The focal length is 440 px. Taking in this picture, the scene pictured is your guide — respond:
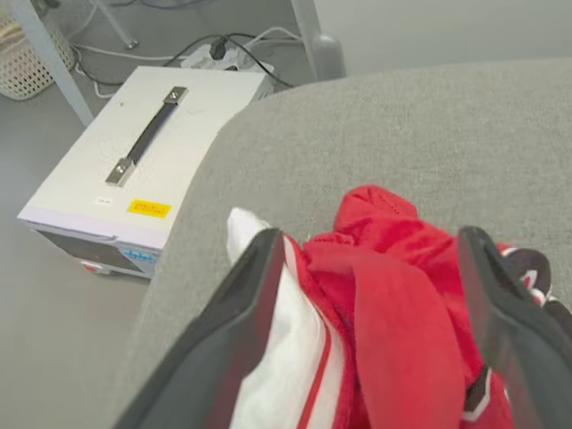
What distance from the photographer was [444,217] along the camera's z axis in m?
0.24

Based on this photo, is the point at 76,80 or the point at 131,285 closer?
the point at 131,285

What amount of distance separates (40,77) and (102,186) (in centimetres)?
68.7

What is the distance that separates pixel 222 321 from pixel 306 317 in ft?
0.32

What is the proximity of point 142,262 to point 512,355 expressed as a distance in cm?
63.3

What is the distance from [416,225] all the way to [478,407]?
0.323ft

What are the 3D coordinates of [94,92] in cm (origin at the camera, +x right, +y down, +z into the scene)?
(-46.2, -29.9, 113.2)

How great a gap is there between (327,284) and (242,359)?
0.11m

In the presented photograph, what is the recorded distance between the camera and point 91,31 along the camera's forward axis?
52.15 inches

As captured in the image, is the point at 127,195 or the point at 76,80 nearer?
the point at 127,195

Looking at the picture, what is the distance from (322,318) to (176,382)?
11.4 centimetres

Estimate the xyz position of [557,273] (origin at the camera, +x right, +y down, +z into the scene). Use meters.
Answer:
(0.138, 0.030, 0.203)

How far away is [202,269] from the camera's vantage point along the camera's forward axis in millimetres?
295

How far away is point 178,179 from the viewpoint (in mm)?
622

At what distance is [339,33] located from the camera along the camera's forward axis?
584 mm

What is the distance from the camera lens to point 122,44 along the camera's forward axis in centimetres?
122.7

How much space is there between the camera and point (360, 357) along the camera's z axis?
0.15 meters

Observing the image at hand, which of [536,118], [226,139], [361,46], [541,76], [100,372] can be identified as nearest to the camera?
[536,118]

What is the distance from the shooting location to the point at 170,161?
64.5 cm

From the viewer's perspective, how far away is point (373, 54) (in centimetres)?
59.7

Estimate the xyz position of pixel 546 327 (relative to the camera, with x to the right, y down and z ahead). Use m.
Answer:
(0.044, 0.019, 0.068)

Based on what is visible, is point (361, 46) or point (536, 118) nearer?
point (536, 118)

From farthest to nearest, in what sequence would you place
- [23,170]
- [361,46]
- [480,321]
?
[23,170]
[361,46]
[480,321]
